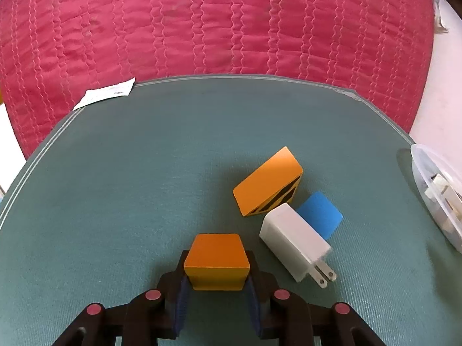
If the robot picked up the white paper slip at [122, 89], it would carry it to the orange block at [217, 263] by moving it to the right in the frame.
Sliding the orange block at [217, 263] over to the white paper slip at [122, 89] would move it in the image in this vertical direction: up.
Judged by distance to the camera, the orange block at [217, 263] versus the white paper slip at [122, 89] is closer.
